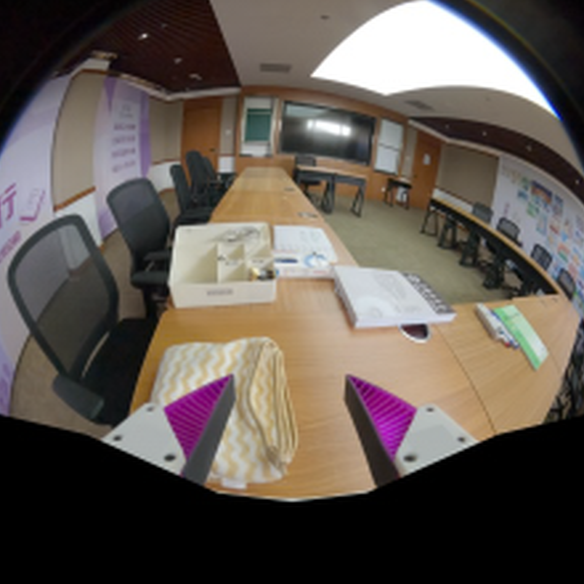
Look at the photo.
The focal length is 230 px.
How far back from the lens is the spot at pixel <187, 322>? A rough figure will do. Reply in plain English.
The spot at pixel <187, 322> appears at a camera distance of 0.40m.
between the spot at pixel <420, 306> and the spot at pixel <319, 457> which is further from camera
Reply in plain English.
Between the spot at pixel <420, 306> and the spot at pixel <319, 457>, the object deeper in the scene is the spot at pixel <420, 306>.
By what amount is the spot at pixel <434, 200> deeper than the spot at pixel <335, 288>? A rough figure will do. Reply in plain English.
The spot at pixel <434, 200> sits deeper in the scene than the spot at pixel <335, 288>, by 2.74m.
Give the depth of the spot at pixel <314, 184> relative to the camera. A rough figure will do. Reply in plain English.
In camera coordinates, the spot at pixel <314, 184> has a depth of 3.90m.
